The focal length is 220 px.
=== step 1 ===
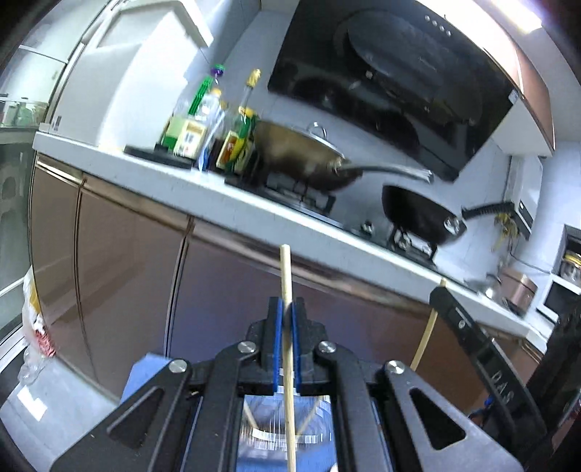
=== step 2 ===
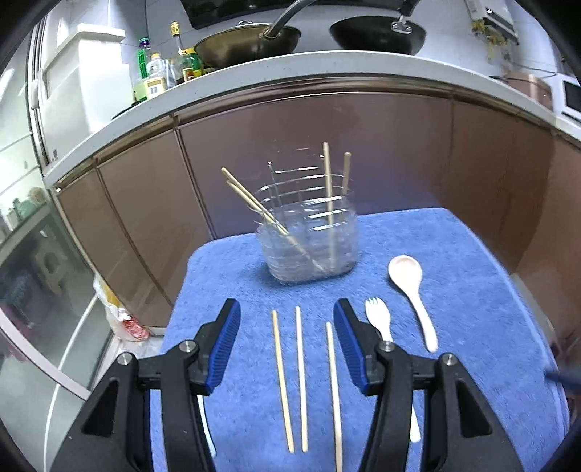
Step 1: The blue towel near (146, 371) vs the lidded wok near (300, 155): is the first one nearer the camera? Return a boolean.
True
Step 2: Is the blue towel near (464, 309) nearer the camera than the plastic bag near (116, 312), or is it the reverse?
blue towel
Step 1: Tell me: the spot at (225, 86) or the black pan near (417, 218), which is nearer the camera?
black pan near (417, 218)
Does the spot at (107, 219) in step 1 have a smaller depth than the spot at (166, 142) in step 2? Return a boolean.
True
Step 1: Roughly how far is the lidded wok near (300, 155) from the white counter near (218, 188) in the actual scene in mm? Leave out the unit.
269
